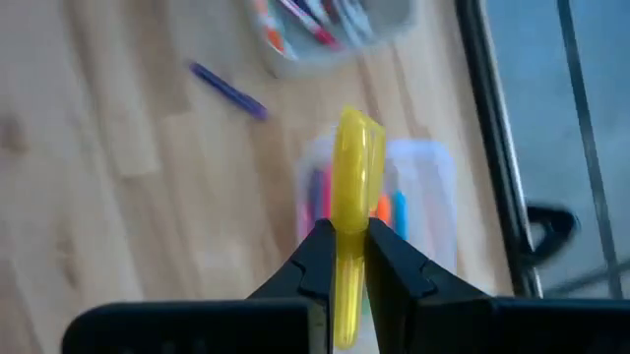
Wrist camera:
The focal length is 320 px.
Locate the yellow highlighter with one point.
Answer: 354,167
